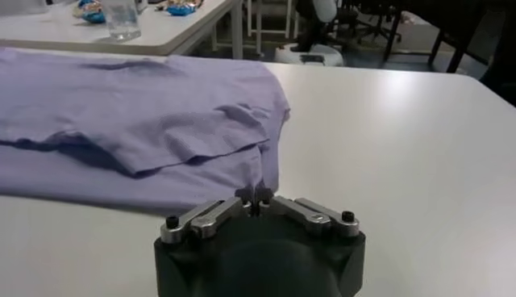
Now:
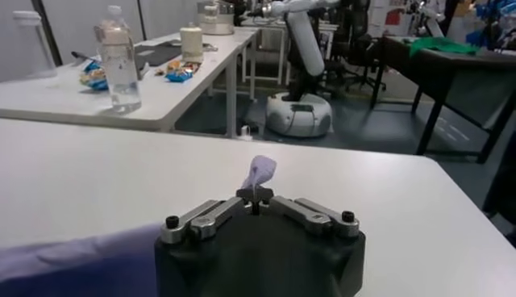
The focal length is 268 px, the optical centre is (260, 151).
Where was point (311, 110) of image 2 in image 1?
[322, 61]
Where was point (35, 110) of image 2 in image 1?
[27, 40]
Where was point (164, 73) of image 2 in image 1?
[164, 7]
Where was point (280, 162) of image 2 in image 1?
[296, 79]
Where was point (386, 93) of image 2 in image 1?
[401, 44]
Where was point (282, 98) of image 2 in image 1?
[291, 48]
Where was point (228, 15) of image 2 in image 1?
out of view
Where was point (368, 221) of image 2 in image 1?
[398, 128]
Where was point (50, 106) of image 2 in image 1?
[43, 36]
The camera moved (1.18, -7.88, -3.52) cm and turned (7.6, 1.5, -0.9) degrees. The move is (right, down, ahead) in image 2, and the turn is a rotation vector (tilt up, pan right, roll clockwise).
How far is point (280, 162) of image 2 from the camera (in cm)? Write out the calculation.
Same point in image 1: (296, 79)
Lens distortion: small
Without the rotation = (296, 79) rotated by (-7.6, -1.5, 0.9) degrees = (289, 117)
Disparity in y = 117 − 162 = -45 px
Pixels from centre = 117 − 151 = -34 px
Depth = (focal length × move down − pixels from centre × move ahead) / disparity = (268 × (-7.88) − (-34) × (-3.52)) / (-45) = (-2111.84 − 119.68) / (-45) = -2231.52 / (-45) = 49.6 cm
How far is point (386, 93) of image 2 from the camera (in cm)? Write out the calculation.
Same point in image 1: (401, 44)
Lens distortion: small
Without the rotation = (401, 44) rotated by (-7.6, -1.5, 0.9) degrees = (388, 86)
Disparity in y = 86 − 93 = -7 px, too small to triangulate
Estimated depth ≈ 334.7 cm
